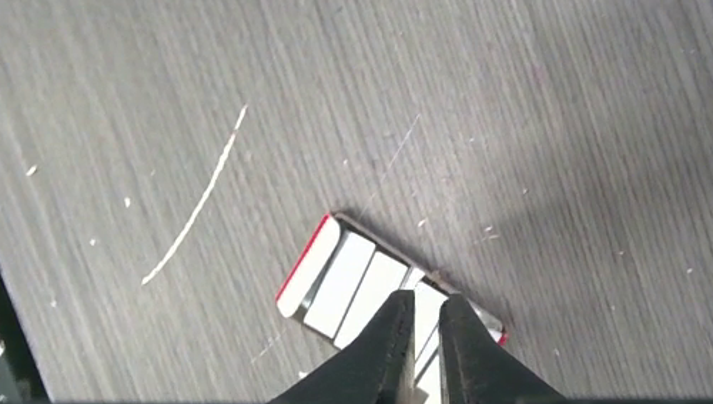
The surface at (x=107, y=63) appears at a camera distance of 23.8 cm.
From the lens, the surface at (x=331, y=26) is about 20.8 cm away.
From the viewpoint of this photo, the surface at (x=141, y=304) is 24.6 cm away.
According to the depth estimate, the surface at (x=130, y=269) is 24.6 cm from the camera.
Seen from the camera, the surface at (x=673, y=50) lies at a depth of 17.3 cm.
